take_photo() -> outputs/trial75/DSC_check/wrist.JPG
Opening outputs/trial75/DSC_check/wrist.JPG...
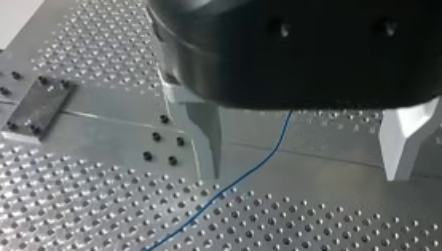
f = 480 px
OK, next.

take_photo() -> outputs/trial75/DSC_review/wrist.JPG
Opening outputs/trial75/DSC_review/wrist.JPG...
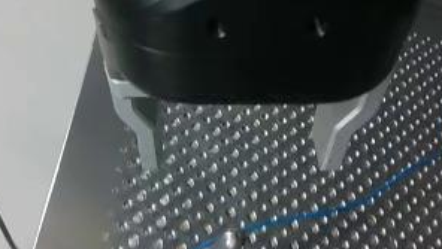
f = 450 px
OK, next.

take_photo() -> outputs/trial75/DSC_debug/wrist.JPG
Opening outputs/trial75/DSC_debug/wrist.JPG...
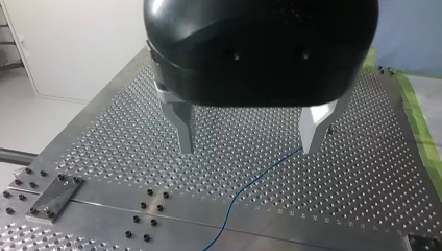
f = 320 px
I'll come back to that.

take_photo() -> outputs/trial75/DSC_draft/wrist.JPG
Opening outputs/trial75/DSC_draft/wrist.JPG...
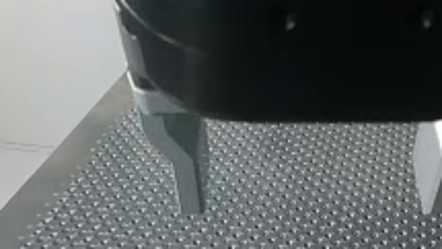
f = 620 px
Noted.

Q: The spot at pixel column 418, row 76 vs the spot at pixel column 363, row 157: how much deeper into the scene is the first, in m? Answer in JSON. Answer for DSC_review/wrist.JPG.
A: {"answer_m": 0.089}
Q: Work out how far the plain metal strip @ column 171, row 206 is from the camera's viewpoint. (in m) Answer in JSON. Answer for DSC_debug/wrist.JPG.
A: {"answer_m": 0.556}
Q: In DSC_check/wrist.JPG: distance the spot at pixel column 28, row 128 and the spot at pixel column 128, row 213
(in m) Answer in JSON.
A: {"answer_m": 0.175}
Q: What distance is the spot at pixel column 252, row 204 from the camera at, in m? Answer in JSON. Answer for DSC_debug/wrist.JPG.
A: {"answer_m": 0.567}
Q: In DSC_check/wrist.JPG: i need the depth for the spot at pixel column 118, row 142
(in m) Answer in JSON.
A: {"answer_m": 0.590}
